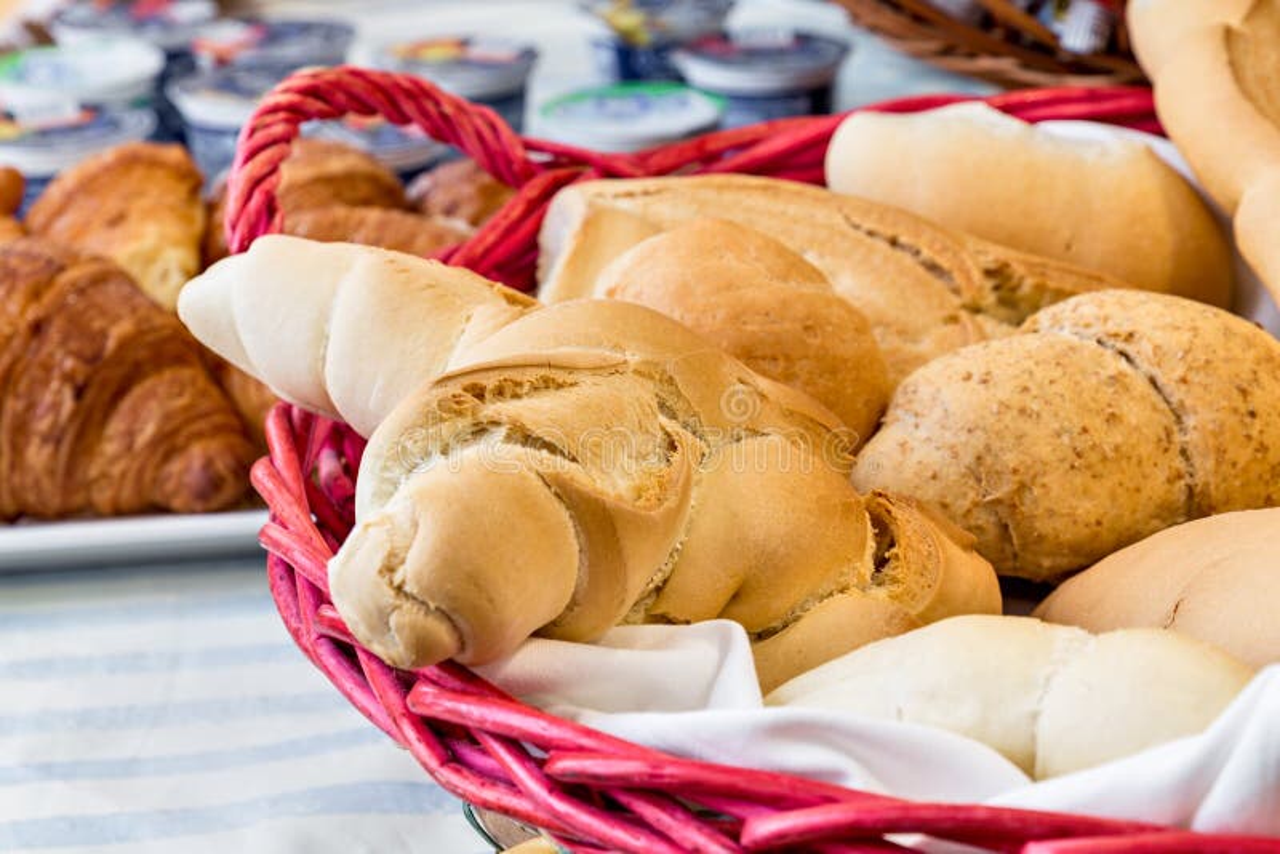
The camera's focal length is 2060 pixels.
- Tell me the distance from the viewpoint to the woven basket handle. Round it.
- It's roughly 0.59 m from the lens.
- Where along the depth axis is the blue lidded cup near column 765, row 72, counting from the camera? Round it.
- It's about 0.89 m away.
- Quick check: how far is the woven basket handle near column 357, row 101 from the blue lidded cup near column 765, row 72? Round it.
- Around 0.33 m.
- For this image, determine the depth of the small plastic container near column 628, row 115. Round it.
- Around 0.85 m.
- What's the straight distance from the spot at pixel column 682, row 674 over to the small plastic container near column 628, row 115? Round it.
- My estimate is 0.43 m.
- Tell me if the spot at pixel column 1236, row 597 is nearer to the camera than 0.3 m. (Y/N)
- N
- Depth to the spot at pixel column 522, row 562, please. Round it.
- That's 0.44 m.
